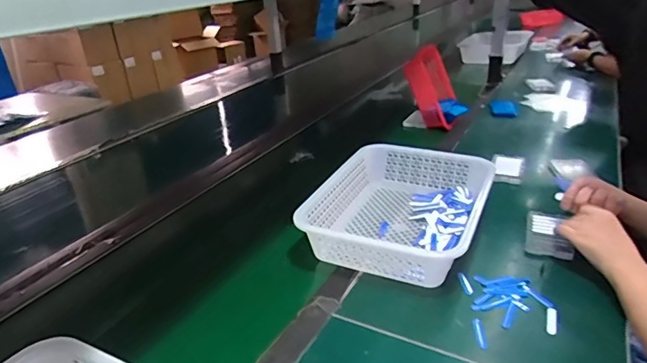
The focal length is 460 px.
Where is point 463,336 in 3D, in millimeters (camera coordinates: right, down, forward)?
(181, 200, 593)

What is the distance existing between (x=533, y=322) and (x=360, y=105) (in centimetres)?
135.3

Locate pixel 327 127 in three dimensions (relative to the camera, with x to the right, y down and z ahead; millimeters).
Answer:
(18, -239, 2050)

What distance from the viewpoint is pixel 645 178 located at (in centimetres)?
124.2

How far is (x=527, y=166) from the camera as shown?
1.066m

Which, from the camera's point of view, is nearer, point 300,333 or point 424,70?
point 300,333

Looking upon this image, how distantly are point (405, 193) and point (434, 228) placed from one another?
16.1 centimetres

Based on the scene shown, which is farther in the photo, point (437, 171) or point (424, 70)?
point (424, 70)

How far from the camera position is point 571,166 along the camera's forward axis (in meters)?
1.037

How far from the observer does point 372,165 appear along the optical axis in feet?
3.200

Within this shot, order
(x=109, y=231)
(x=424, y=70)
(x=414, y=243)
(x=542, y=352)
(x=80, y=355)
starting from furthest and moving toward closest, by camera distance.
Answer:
(x=424, y=70)
(x=109, y=231)
(x=414, y=243)
(x=542, y=352)
(x=80, y=355)

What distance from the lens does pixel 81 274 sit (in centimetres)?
76.0

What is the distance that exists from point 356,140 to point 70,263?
4.458ft

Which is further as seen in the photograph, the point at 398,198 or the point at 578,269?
the point at 398,198

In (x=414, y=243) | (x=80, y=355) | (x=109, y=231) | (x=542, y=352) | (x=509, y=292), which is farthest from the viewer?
(x=109, y=231)

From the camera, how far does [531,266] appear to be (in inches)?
28.74

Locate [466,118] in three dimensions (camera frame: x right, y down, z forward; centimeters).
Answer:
(39.9, -17.5, 130.5)

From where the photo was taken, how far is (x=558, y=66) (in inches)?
83.50

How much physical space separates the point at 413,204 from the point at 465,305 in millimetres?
306

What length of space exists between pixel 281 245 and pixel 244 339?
0.543ft

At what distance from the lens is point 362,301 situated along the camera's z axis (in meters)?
0.656

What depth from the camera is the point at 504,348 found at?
0.573m

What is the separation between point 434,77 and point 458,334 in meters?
0.904
